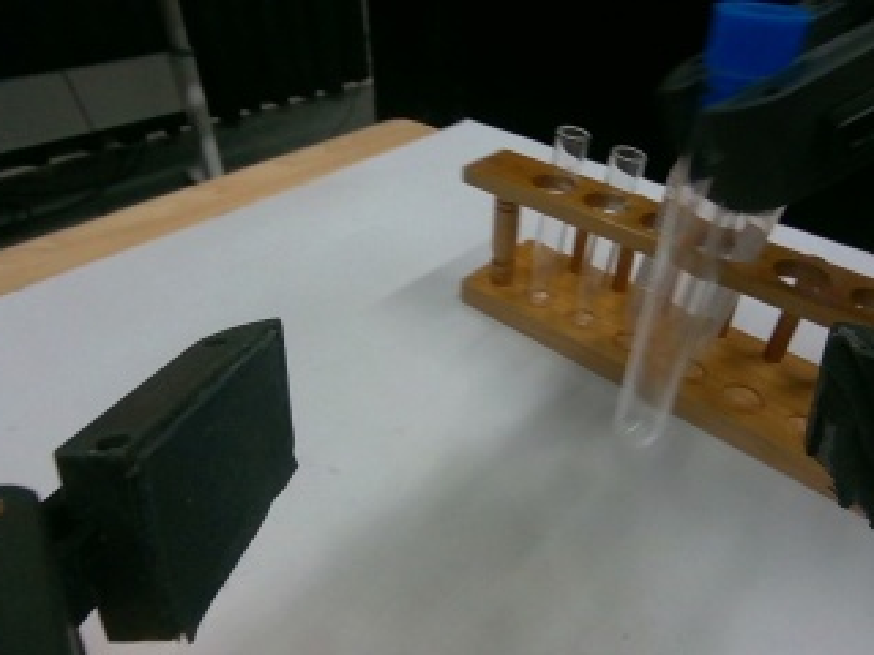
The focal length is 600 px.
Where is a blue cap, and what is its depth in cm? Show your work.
Pixel: (757, 34)
Edges: (705, 52), (795, 56)
Span in the image = √((795 − 705)² + (56 − 52)²) = 90 px
True span ≈ 1.6 cm
Depth = focal length × true span / span in the image = 600 × 1.6 / 90 = 10.7 cm
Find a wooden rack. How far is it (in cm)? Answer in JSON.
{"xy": [749, 383], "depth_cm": 29.0}
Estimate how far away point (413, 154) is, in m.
0.526
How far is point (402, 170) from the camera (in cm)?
49.8
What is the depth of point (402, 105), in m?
1.467
